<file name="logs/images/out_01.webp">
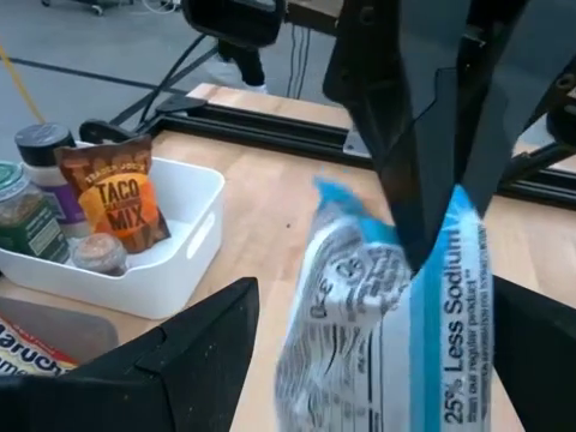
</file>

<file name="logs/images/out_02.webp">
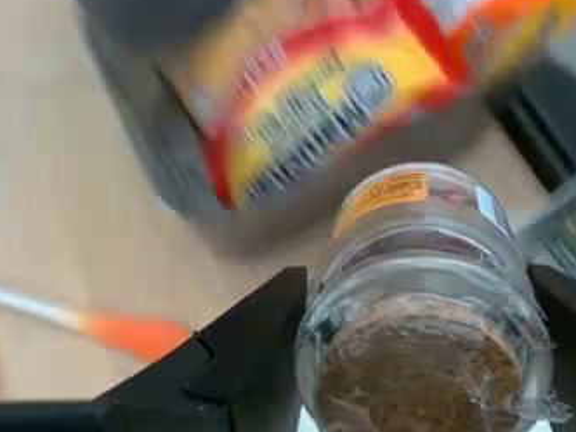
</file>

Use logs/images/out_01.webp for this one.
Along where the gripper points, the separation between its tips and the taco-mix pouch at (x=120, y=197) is 0.243 m.
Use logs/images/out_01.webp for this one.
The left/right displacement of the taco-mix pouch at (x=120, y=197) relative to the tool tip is 0.201 m to the left.
